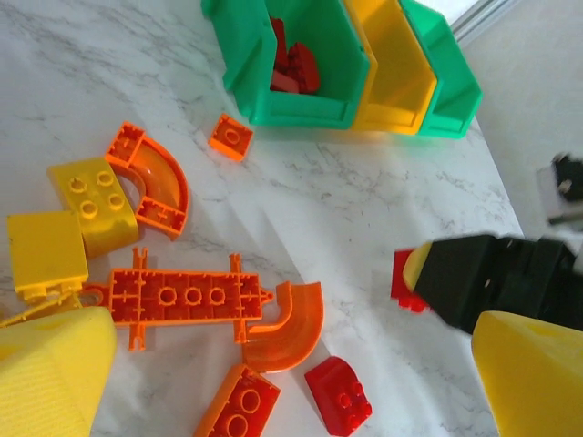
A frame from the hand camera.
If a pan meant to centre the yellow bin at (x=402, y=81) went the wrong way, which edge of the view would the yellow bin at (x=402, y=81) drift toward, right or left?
right
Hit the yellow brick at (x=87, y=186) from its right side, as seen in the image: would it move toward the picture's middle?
no
